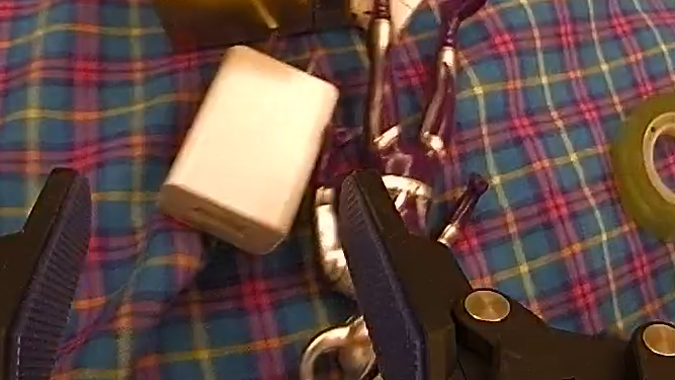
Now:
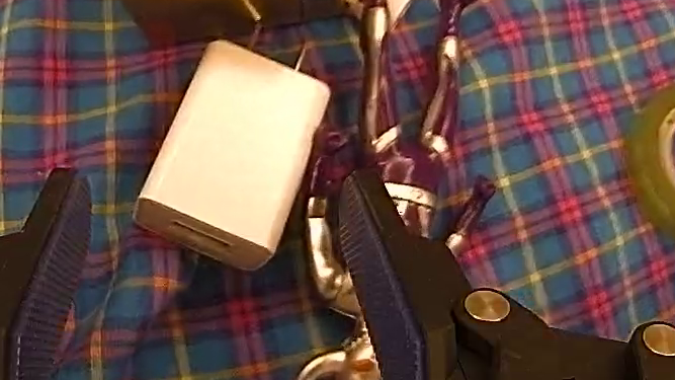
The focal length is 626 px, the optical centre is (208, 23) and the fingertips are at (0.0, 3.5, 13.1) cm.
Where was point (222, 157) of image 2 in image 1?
[239, 150]
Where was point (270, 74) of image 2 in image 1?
[285, 76]
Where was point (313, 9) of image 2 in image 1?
[324, 19]
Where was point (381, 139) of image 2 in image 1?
[383, 136]
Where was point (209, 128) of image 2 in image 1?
[228, 124]
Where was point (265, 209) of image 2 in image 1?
[278, 196]
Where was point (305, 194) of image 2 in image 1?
[313, 185]
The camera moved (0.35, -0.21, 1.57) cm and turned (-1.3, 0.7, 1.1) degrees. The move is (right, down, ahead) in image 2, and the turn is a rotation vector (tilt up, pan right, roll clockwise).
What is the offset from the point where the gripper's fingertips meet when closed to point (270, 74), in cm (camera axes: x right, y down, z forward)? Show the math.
In image 1: (285, 76)
Lens distortion: small
Without the rotation = (285, 76) rotated by (1.3, -0.7, -1.1) degrees = (278, 60)
Disparity in y = 60 - 74 = -14 px
Pixels from centre = 60 - 23 = 37 px
Depth = (focal length * move down - pixels from centre * move ahead) / disparity = (626 * (-0.21) - 37 * 1.57) / (-14) = (-131.46 - 58.09) / (-14) = -189.55 / (-14) = 13.5 cm
Right of the camera = (x - centre x) * depth / focal length = (270 - 208) * 13.5 / 626 = 1.3 cm
Down from the camera = (y - centre y) * depth / focal length = (74 - 23) * 13.5 / 626 = 1.1 cm
Offset = (right, down, depth) - fingertips = (1.3, 1.1, 13.5) - (0.0, 3.5, 13.1) = (1.3, -2.4, 0.4) cm
Between the fingers? no
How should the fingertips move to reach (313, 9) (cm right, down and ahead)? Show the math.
In image 1: (324, 19)
Lens distortion: small
Without the rotation = (324, 19) rotated by (1.3, -0.7, -1.1) degrees = (316, 3)
Disparity in y = 3 - 9 = -6 px, too small to triangulate
Estimated depth ≈ 15.6 cm
Right of the camera = (x - centre x) * depth / focal length = (313 - 208) * 15.6 / 626 = 2.6 cm
Down from the camera = (y - centre y) * depth / focal length = (9 - 23) * 15.6 / 626 = -0.3 cm
Offset = (right, down, depth) - fingertips = (2.6, -0.3, 15.6) - (0.0, 3.5, 13.1) = (2.6, -3.8, 2.5) cm
Between the fingers? no
